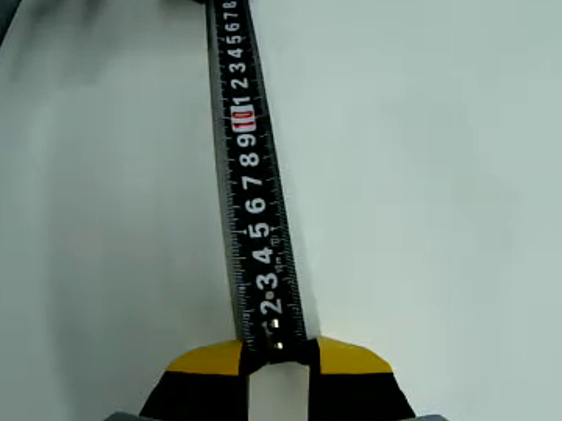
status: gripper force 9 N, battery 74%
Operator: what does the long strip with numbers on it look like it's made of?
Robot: thin coated metal
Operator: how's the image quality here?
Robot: it's a bit soft and grainy, but the big numbers are still readable.
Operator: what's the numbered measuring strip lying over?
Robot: a plain white surface
Operator: When you look at this photo, can you tell me which of the two, the surface at (506, 47) or the blade at (248, 191), is positioned farther away from the camera that took it?
Robot: the surface at (506, 47)
Operator: The surface at (286, 164) is how far from the camera?
Robot: 0.148m
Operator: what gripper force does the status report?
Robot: the gripper force is 9 N.
